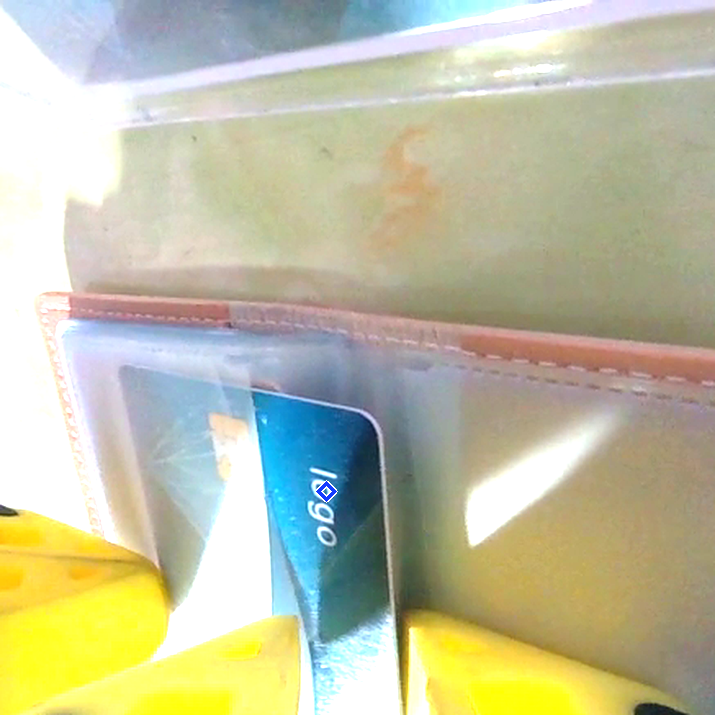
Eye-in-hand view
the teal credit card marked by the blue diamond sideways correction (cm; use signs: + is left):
+0.3
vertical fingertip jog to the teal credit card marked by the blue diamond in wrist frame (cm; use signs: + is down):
-2.6
